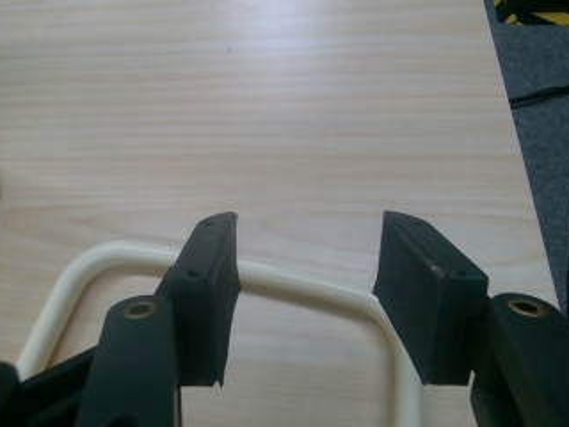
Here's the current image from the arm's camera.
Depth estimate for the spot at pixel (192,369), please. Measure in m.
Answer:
Roughly 0.07 m
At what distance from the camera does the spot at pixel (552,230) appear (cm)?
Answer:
Roughly 82 cm
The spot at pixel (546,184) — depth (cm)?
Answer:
Roughly 87 cm
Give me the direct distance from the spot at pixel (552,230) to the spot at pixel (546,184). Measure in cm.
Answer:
Roughly 11 cm
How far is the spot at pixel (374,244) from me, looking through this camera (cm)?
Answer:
Roughly 18 cm
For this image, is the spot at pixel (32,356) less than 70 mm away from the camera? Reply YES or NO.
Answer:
NO
